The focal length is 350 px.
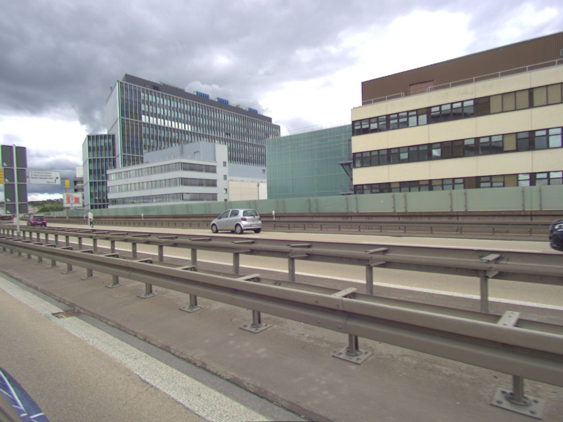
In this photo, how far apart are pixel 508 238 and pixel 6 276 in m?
16.8

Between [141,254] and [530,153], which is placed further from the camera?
[530,153]

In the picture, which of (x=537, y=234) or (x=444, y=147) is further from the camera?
(x=444, y=147)

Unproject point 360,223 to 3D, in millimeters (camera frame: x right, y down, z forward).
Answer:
(4315, 688, 19125)

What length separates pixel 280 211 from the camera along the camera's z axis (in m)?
24.8

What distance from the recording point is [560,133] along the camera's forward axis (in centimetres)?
3415

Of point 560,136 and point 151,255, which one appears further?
point 560,136

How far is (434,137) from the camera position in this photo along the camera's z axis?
41.0m

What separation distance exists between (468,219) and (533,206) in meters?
2.63

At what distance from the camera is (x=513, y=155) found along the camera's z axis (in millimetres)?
36279

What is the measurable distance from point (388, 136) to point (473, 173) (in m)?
10.9

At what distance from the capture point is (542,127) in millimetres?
34744

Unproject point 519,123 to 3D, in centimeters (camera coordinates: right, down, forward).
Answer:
(2466, -879, 3589)

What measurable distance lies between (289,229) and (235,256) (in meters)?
13.5

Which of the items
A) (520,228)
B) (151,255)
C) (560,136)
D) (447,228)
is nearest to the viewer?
(151,255)

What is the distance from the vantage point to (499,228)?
15.8 m

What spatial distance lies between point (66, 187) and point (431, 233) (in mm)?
65702

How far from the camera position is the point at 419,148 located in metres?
42.1

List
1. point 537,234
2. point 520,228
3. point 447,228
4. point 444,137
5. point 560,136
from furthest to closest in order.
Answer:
point 444,137 > point 560,136 > point 447,228 > point 520,228 > point 537,234

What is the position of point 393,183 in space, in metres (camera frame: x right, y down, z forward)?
(14.20, -3.37, 44.06)

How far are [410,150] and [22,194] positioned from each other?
1551 inches

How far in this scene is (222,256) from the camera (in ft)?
32.3

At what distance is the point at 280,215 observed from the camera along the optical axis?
24.8 metres
